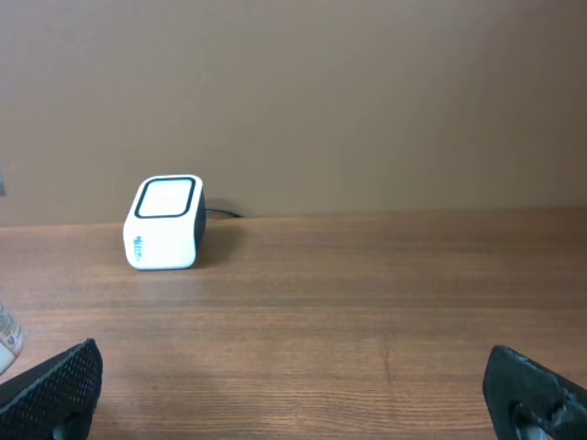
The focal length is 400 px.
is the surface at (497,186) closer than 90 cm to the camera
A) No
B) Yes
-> B) Yes
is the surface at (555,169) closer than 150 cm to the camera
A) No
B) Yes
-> B) Yes
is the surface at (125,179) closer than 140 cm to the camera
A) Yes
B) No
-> A) Yes
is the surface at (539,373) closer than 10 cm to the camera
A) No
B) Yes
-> B) Yes
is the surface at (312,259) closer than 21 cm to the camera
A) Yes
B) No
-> B) No
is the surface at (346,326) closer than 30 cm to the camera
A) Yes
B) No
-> B) No
